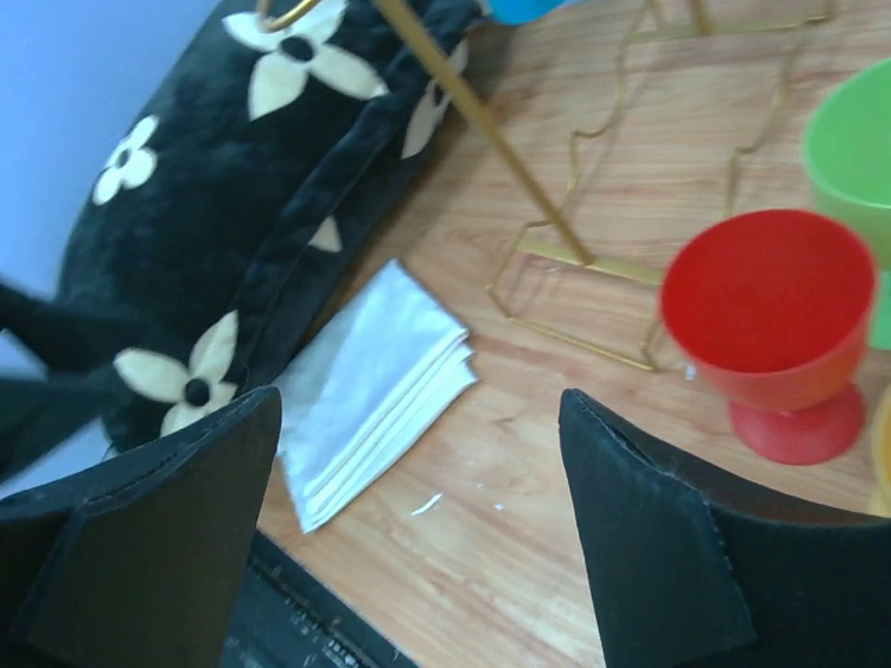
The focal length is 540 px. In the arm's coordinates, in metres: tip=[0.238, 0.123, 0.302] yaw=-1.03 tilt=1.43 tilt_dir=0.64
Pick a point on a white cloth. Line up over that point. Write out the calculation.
White cloth: pixel (384, 368)
Spot straight below the gripper: (667, 545)
Gap right in the picture ~ -0.236 m
Gap up in the picture ~ 0.188 m
Picture right, in the arm's axes = (cos(yaw), sin(yaw)) = (cos(-1.03), sin(-1.03)) = (0.515, -0.857)
Picture up, in the arm's axes = (-sin(yaw), cos(yaw)) = (0.857, 0.515)
Move = gap right * picture right + gap up * picture up = -0.236 * (0.515, -0.857) + 0.188 * (0.857, 0.515) = (0.040, 0.299) m
Goal = tip + move = (0.238, 0.123) + (0.040, 0.299) = (0.278, 0.422) m
Distance to move = sqrt(0.040**2 + 0.299**2) = 0.302 m
Lined up before the move (within 0.02 m)? 0.302 >= 0.02, so no
